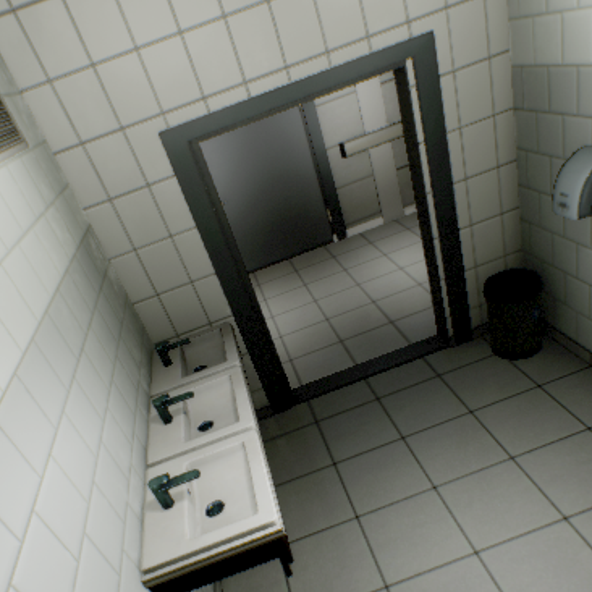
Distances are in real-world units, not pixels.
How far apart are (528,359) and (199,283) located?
2.44m

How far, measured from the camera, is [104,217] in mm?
3318

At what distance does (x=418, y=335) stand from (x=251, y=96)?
2368mm

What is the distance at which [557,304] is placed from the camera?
3.77 meters

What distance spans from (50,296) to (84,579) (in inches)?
46.0

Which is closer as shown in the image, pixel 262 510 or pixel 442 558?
pixel 262 510

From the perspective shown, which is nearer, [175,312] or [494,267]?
[175,312]

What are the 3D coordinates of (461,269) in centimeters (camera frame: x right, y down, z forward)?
(124, -17, 396)

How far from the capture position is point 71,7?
9.63ft

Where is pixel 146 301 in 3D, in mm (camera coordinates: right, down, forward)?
(-1023, 62, 3559)

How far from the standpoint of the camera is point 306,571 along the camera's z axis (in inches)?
106

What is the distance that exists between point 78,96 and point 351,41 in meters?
1.59

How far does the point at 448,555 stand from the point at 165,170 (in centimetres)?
275

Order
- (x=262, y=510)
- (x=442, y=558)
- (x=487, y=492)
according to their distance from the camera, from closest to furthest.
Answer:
(x=262, y=510), (x=442, y=558), (x=487, y=492)

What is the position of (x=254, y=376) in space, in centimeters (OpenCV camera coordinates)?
(-32, 64, 394)

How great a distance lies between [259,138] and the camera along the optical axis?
6.45m

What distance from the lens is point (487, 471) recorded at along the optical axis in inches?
117

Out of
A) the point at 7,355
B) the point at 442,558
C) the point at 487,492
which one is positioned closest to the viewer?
the point at 7,355

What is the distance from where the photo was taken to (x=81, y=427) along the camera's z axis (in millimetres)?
1904

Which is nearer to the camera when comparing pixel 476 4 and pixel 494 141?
pixel 476 4

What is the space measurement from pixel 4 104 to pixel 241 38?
4.33 ft

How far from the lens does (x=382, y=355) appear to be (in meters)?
4.36

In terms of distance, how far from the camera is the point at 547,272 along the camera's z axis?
12.4ft
